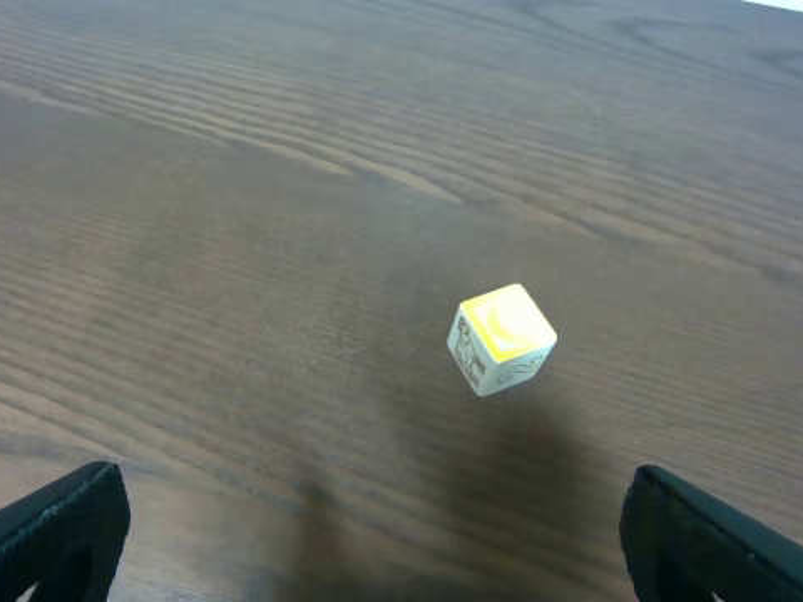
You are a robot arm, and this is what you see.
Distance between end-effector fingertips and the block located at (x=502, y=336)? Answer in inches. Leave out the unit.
5.0
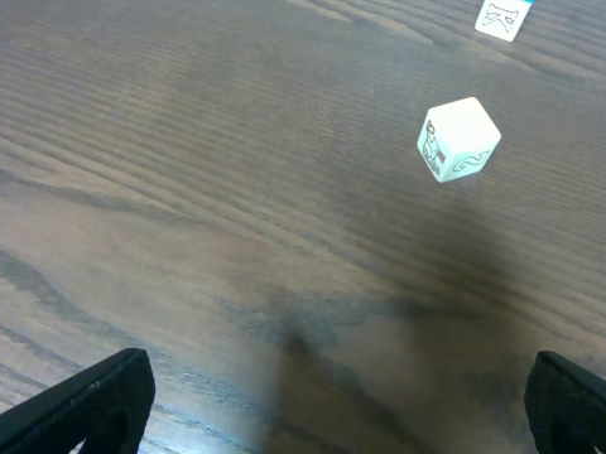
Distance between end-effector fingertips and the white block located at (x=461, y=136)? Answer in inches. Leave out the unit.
6.0
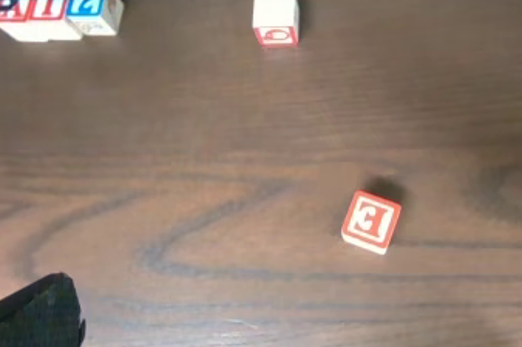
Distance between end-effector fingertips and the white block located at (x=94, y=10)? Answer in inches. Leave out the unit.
14.0
